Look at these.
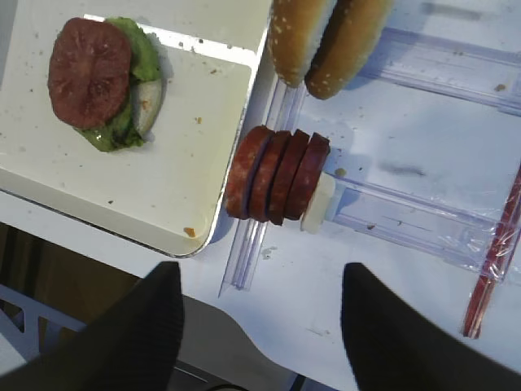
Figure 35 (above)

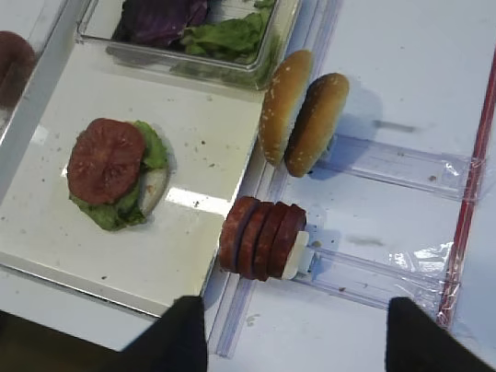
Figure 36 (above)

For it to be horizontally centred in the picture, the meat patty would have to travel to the right.
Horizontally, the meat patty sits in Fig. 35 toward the left.
